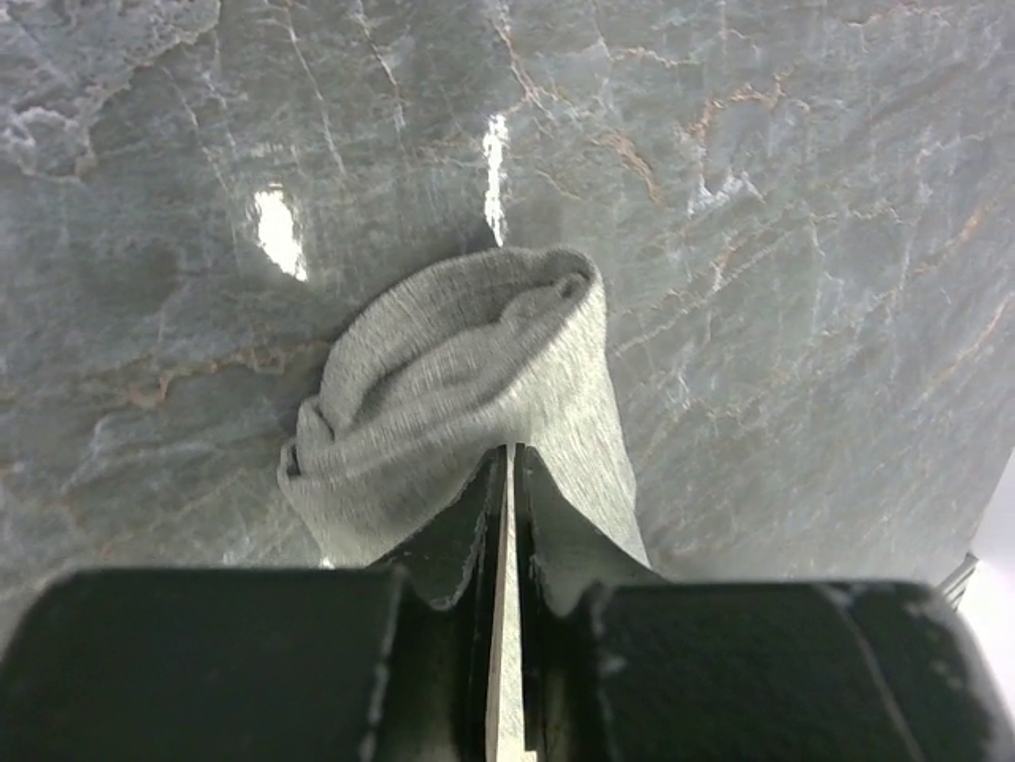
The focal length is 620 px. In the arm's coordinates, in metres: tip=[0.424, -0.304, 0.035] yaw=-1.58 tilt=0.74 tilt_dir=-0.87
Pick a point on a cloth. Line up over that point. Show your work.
Cloth: pixel (481, 356)
Spot straight below the gripper: (462, 425)
Offset right in the image ≈ -0.004 m
Offset up in the image ≈ 0.027 m
Image right, in the arm's axes = (cos(yaw), sin(yaw)) = (cos(-1.58), sin(-1.58)) = (-0.009, -1.000)
Image up, in the arm's axes = (-sin(yaw), cos(yaw)) = (1.000, -0.009)
Move = offset right × image right + offset up × image up = -0.004 × (-0.009, -1.000) + 0.027 × (1.000, -0.009) = (0.027, 0.004) m
New position = tip + move = (0.424, -0.304) + (0.027, 0.004) = (0.451, -0.300) m
Length of the move = √(0.027² + 0.004²) = 0.027 m
Already lined up (within 0.02 m)? 0.027 ≥ 0.02, so no
